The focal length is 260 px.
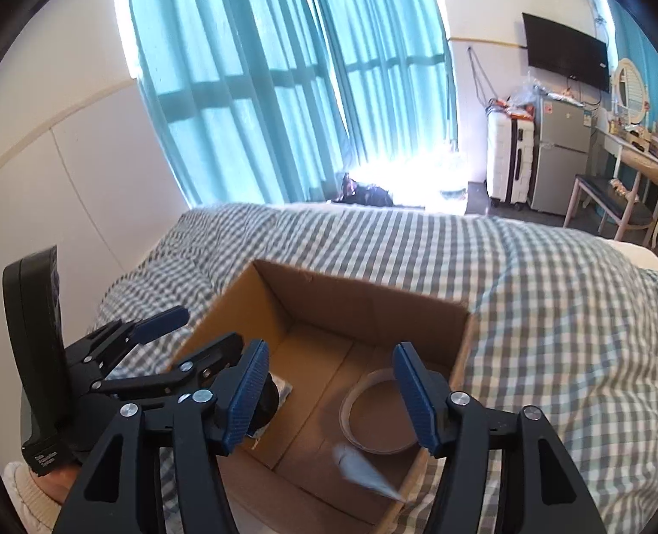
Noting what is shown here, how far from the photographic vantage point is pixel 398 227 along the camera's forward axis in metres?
0.40

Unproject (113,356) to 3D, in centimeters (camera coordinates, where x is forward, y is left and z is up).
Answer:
(13.5, 15.6, -6.2)

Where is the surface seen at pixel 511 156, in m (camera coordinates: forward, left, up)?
(1.243, -1.115, 0.695)

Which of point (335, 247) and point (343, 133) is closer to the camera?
point (335, 247)

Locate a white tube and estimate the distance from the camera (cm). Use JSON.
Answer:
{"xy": [362, 465], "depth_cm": 18.8}

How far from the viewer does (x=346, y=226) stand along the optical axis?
45.5 cm

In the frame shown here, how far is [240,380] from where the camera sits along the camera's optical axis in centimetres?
7.9

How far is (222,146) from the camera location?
1020 millimetres

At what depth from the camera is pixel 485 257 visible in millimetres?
284

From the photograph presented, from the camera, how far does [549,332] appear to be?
0.599ft

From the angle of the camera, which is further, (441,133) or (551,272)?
(441,133)

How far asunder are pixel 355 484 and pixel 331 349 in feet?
0.50

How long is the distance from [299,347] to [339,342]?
1.98 inches

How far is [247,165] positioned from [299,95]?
663mm

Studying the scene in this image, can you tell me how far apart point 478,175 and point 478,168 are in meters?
0.06

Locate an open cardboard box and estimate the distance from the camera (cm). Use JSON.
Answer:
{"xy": [362, 302], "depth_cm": 22.2}

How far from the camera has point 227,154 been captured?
3.447 ft

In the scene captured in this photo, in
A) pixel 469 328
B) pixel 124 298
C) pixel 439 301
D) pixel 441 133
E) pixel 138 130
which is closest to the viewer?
pixel 469 328

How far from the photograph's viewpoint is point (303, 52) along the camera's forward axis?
1.30 m
